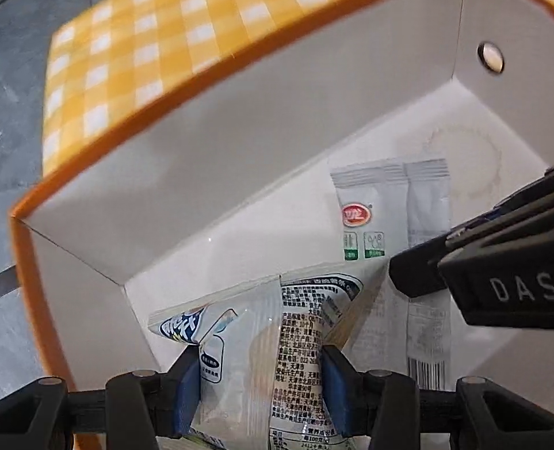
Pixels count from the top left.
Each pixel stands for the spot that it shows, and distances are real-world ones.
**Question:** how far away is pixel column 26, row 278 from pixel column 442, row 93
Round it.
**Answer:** ~11 in

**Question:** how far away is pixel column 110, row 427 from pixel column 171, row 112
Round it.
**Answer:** ~6 in

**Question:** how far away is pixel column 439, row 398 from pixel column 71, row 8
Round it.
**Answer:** ~66 in

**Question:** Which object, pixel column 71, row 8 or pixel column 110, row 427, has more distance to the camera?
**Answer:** pixel column 71, row 8

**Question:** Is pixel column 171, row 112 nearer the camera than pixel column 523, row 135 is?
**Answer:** yes

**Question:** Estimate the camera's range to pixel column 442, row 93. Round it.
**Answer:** ~11 in

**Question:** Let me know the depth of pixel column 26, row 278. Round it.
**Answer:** ~6 in

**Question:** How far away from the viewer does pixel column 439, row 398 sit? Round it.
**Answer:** ~4 in

